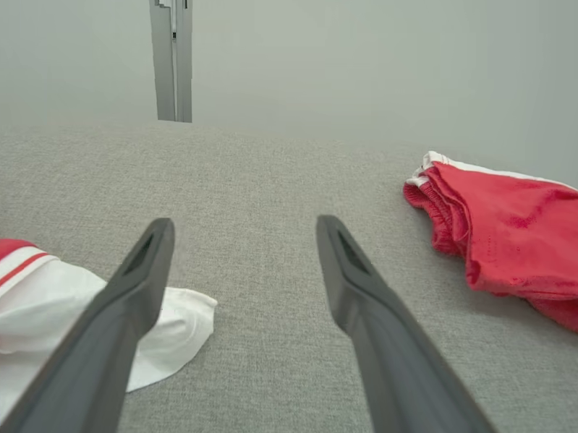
Q: How far is the surface at [275, 259] to the surface at [286, 79] (cm)? Round it. Say it as you would aloud.
A: fifty-five centimetres
Q: How far is the surface at [202, 371] from where the picture was taken (cm)? Round it. Say it as you would aloud.
A: nineteen centimetres
Q: whether the surface at [119, 376] is farther from the viewer than the surface at [286, 79]
True or false?
A: false
Q: How far back from the lens is the surface at [571, 273] (cm)? Round it. Say it as you would aloud.
A: twenty-five centimetres
Q: Estimate the distance that separates the surface at [400, 83] and the surface at [571, 273]. Give it in cm. Round it. Say it as you would aloud.
A: fifty-seven centimetres
Q: From the viewpoint of this shot, is the surface at [123, 300] under 3.3 centimetres away? True or false?
A: false
